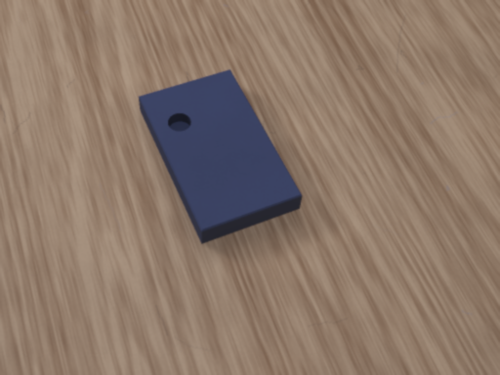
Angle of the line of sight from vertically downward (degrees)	34 deg
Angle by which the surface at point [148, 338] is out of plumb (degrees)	90 deg
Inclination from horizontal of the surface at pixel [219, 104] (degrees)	0 deg
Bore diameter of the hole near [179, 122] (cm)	1 cm
